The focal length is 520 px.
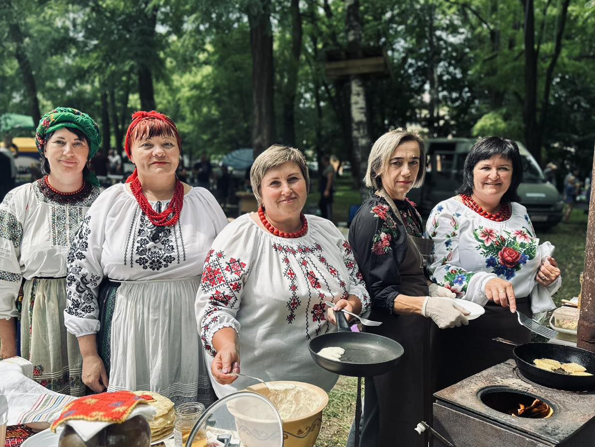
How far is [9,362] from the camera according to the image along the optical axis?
211cm

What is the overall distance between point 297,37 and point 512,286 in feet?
44.6

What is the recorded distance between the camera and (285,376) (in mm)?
2239

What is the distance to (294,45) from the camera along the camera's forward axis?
15.3 m

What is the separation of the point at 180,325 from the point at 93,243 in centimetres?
54

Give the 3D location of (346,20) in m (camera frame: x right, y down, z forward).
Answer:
(0.94, -3.90, 10.16)

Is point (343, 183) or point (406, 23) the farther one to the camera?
point (343, 183)

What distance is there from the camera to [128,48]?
11.5 metres

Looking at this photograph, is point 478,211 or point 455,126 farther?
point 455,126

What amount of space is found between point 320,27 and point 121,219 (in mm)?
19870

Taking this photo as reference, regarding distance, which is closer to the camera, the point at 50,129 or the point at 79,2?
the point at 50,129

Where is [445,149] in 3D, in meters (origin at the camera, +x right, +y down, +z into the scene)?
(3.96, -1.98, 14.14)

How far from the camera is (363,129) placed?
9888mm

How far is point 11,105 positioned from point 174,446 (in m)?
20.6

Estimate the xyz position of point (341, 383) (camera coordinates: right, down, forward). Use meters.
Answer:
(0.41, 1.49, 4.83)

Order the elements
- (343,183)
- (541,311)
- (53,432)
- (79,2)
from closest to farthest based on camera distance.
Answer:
(53,432) → (541,311) → (79,2) → (343,183)

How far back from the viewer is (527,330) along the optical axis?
2.97 meters

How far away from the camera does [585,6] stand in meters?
4.48

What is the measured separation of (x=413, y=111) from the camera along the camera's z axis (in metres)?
24.6

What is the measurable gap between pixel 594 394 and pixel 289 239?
4.68ft

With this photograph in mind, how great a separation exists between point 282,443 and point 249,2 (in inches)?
332

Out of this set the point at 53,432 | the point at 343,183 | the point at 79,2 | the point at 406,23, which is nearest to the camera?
the point at 53,432

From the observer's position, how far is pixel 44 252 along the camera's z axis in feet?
8.34
